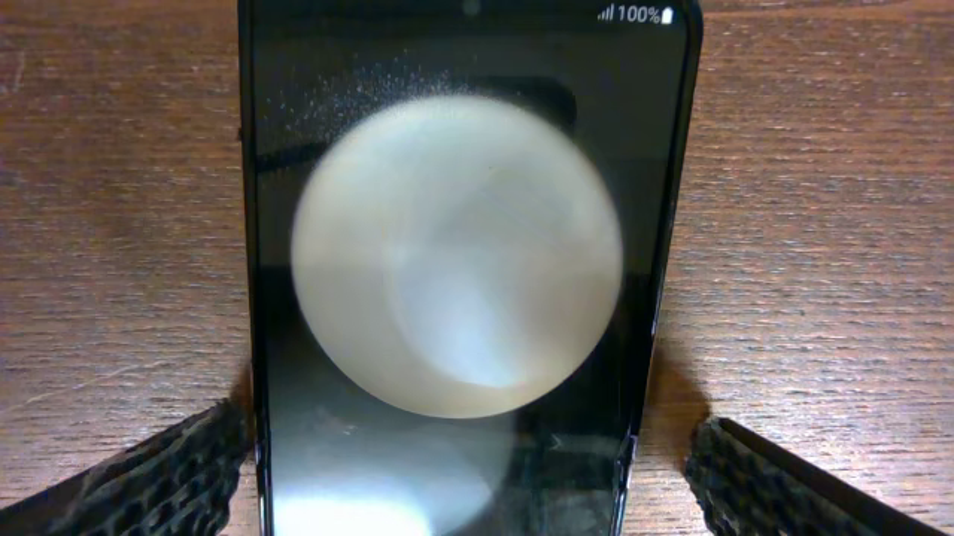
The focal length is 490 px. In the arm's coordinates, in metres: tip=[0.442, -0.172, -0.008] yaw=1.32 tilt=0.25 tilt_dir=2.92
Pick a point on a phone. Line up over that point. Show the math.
Phone: pixel (379, 466)
Spot straight below the gripper: (473, 439)
Offset right in the image ~ -0.019 m
Offset up in the image ~ -0.006 m
Image right, in the arm's axes = (cos(yaw), sin(yaw)) = (cos(1.32), sin(1.32)) = (0.248, 0.969)
Image up, in the arm's axes = (-sin(yaw), cos(yaw)) = (-0.969, 0.248)
Move = offset right * image right + offset up * image up = -0.019 * (0.248, 0.969) + (-0.006) * (-0.969, 0.248) = (0.001, -0.020) m
Target = tip + move = (0.442, -0.172) + (0.001, -0.020) = (0.443, -0.192) m
Length of the move = sqrt(0.001**2 + (-0.020)**2) = 0.02002 m
Lined up to begin with (within 0.02 m)? 0.02002 >= 0.02, so no
